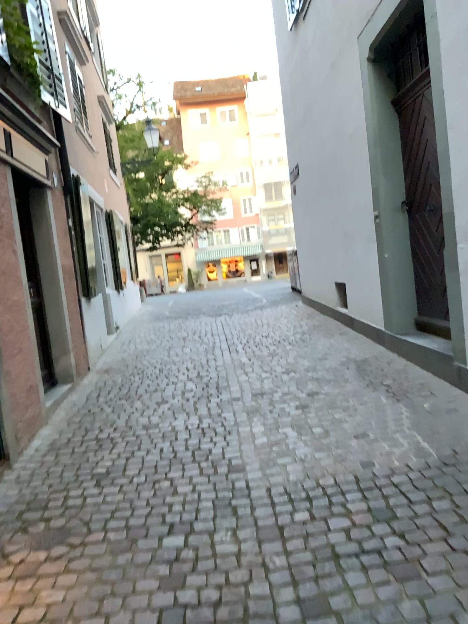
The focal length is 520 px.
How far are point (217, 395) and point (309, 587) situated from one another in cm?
274

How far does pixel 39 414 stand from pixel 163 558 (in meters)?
2.15

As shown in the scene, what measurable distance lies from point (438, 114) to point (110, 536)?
10.9 ft

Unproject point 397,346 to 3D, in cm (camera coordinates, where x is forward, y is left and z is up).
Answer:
(494, -155, -39)

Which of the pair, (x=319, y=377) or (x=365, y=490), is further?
(x=319, y=377)

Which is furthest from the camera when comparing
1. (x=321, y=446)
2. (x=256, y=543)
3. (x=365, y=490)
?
(x=321, y=446)

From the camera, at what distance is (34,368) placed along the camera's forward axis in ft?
13.3

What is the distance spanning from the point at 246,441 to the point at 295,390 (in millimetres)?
1084

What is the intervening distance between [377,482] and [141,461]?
1464 millimetres

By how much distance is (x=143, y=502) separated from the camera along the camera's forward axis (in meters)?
2.74

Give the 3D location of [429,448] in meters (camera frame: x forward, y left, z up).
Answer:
(2.95, -1.11, -0.81)

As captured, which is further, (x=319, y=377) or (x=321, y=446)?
(x=319, y=377)

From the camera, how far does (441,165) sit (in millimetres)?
3584

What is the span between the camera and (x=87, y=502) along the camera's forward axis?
9.15ft

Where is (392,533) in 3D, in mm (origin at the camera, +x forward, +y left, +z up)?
(2209, -674, -967)

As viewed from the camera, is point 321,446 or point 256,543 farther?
point 321,446

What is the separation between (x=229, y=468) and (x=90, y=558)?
101cm

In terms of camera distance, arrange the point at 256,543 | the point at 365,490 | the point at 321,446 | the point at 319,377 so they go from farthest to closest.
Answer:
the point at 319,377
the point at 321,446
the point at 365,490
the point at 256,543

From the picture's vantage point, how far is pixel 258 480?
2.88m

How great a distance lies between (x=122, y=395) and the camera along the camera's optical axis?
4.92 m

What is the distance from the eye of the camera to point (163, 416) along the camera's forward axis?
4.15 metres

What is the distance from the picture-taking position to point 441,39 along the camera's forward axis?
3.45 m

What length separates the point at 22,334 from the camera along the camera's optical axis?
384 centimetres
